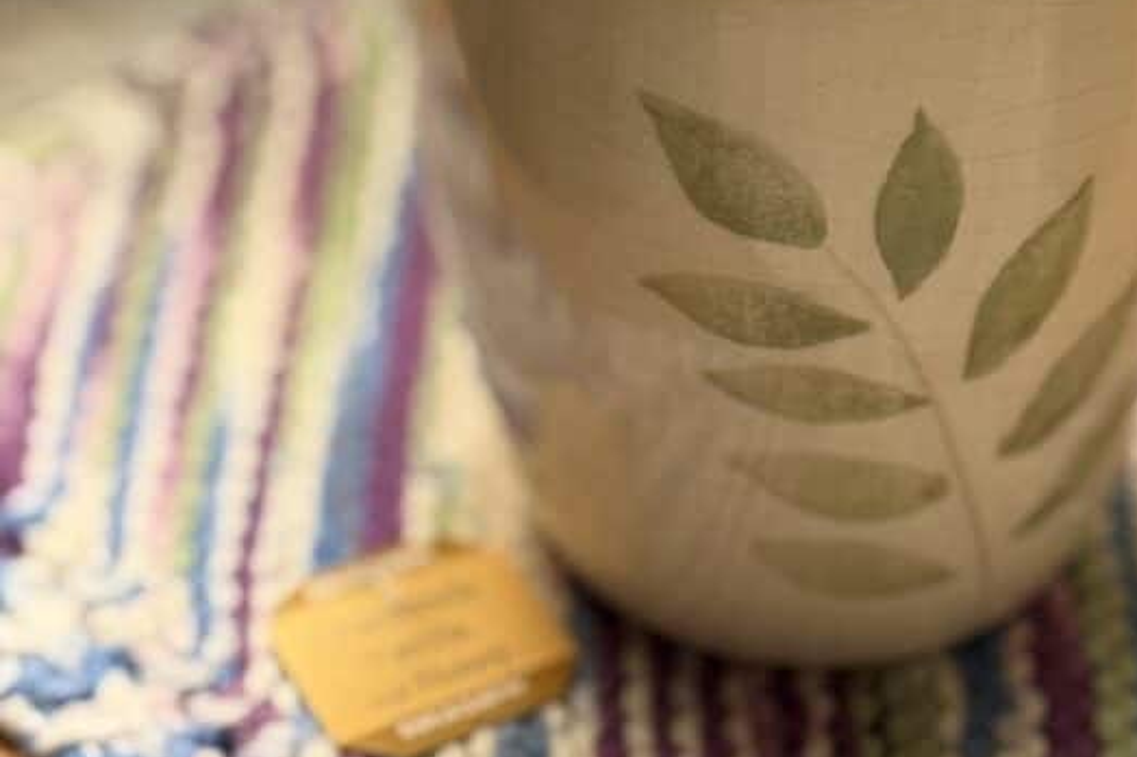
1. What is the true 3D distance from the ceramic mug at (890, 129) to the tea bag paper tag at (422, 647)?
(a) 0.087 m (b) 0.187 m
a
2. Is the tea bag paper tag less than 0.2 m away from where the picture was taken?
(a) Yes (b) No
b
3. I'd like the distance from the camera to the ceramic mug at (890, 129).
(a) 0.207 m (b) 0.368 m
b
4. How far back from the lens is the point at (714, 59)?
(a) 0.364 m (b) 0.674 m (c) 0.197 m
a
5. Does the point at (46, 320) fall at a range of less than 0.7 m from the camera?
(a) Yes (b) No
a
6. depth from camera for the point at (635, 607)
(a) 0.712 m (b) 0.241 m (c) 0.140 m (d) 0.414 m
d
